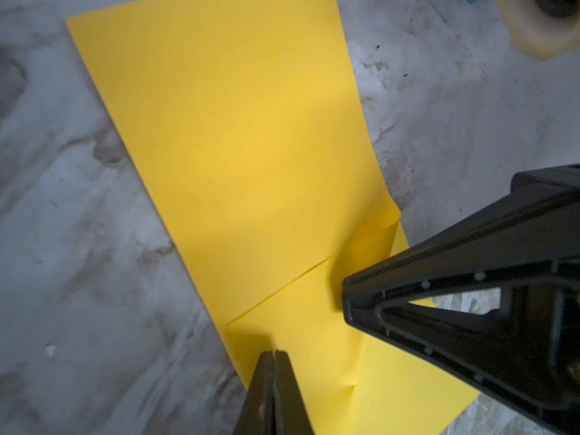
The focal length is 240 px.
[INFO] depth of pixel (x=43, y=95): 2.8 in
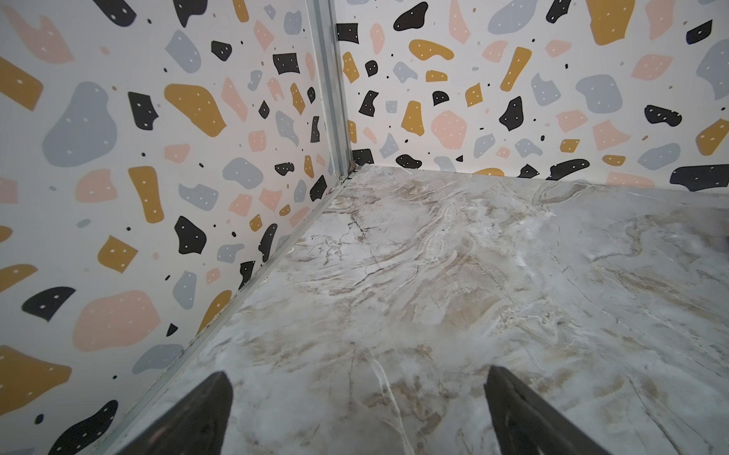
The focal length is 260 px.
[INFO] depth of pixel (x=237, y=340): 9.3 in
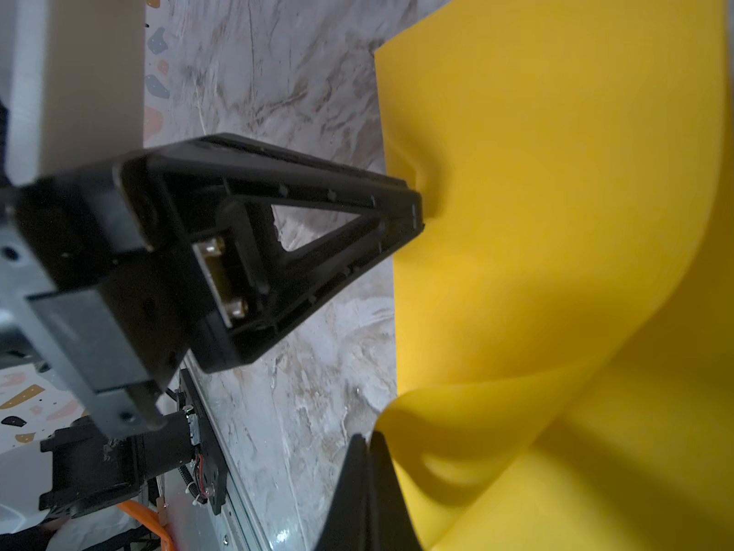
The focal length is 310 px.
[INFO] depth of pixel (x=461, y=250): 4.2 in
